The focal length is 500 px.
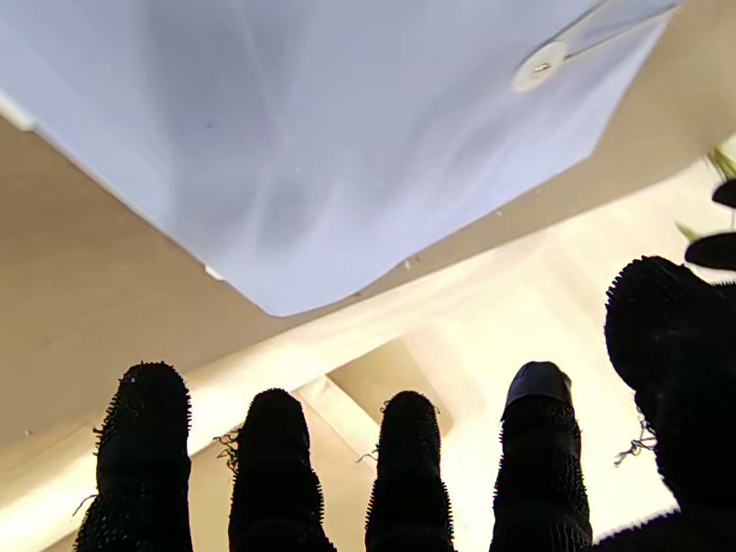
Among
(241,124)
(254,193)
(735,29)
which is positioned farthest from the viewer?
(735,29)

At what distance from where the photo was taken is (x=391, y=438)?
0.140 m

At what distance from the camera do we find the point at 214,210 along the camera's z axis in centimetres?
23.9

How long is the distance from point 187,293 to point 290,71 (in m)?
0.184

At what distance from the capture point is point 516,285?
65.0 centimetres

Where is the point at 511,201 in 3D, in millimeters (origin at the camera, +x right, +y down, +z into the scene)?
(131, -68, 449)

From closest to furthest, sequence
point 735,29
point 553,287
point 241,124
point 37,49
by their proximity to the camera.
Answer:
point 37,49, point 241,124, point 735,29, point 553,287

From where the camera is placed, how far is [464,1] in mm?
180

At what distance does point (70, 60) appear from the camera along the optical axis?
0.450 ft

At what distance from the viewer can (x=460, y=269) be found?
0.620 meters

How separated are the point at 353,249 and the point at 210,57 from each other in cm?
23.2

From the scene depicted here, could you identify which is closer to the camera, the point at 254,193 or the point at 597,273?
the point at 254,193

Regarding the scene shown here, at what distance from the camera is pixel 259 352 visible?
20.85 inches

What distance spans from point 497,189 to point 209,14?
301 mm

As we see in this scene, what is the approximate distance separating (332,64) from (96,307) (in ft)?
0.627

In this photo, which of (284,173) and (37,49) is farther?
(284,173)

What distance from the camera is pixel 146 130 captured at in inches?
6.86

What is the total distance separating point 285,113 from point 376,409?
40.2 centimetres

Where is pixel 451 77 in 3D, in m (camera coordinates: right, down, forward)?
(0.038, -0.089, 0.222)

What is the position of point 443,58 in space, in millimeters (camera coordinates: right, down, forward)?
(32, -91, 206)

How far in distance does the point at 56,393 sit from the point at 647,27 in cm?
45.3

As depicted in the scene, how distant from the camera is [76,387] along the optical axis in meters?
0.386

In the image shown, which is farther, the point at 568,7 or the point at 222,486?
the point at 222,486
